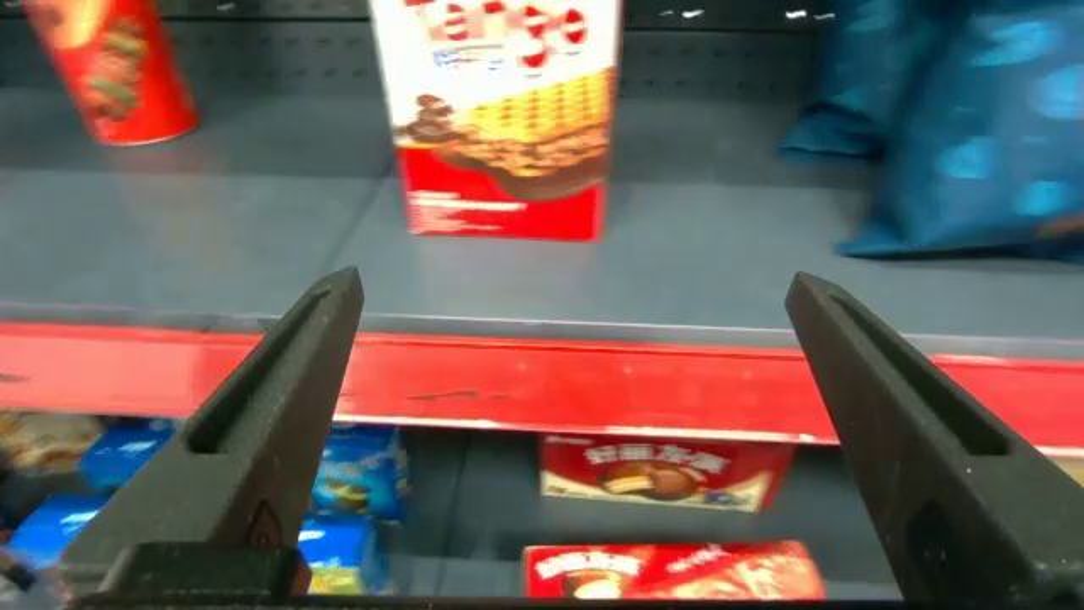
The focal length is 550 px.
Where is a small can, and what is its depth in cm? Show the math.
Location: (104, 36)
Endpoints: (64, 84), (167, 41)
Size in the image = sqrt((167 - 64)^2 + (84 - 41)^2) = 112 px
True size: about 6.9 cm
Depth = focal length * true size / size in the image = 550 * 6.9 / 112 = 33.9 cm
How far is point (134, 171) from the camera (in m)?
0.35
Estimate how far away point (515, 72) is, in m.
0.23
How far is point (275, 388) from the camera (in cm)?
8.7
